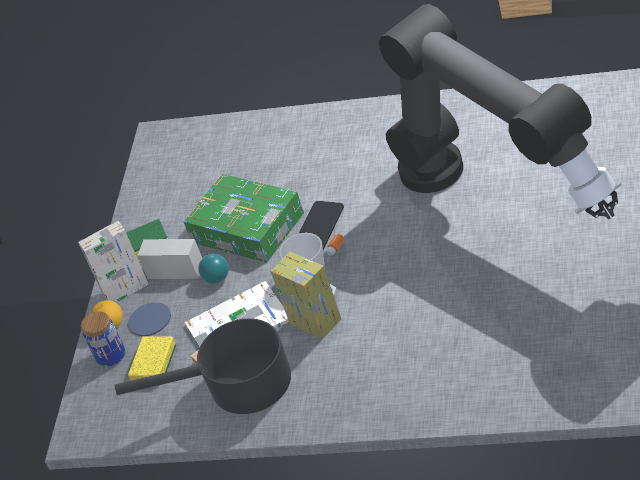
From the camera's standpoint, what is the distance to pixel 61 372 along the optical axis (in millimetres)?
4538

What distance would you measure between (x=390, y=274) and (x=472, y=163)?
0.35 meters

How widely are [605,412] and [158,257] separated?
3.399 ft

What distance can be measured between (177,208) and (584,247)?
939 mm

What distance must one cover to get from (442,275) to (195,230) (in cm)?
56.6

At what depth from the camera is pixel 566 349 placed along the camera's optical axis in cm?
333.2

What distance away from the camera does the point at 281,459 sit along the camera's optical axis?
13.629 feet

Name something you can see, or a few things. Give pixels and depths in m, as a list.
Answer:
- box [113,262]: 3.657 m
- jar [102,339]: 3.528 m

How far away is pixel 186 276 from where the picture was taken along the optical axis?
3.72 meters

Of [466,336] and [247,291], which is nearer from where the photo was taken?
[466,336]

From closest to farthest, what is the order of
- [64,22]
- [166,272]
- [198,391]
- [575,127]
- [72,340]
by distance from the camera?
[575,127] < [198,391] < [166,272] < [72,340] < [64,22]

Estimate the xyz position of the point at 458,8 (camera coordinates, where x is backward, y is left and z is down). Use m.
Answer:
(-5.238, -0.417, -0.698)

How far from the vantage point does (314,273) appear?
11.195ft

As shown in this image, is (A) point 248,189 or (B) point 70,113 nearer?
(A) point 248,189

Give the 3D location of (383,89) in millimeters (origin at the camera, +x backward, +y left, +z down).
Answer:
(-5050, -184, -437)

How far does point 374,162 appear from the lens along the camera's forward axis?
12.617 feet

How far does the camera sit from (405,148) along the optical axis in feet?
12.05

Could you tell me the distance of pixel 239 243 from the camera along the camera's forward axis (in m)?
3.70
